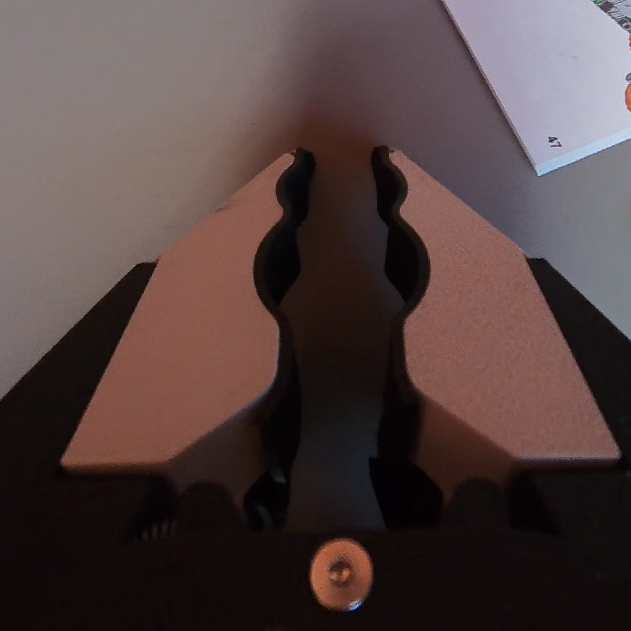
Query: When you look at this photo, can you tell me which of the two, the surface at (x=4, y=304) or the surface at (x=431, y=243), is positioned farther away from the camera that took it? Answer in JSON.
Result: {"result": "surface at (x=4, y=304)"}
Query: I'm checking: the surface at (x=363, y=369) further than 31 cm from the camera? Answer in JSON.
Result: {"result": false}
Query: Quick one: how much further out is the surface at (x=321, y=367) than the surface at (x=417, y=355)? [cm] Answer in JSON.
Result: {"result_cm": 6.6}
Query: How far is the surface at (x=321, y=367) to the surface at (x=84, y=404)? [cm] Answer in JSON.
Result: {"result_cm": 7.6}
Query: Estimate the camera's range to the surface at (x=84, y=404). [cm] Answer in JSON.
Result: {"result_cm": 7.7}
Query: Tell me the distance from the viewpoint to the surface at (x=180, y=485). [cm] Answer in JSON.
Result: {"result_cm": 7.0}
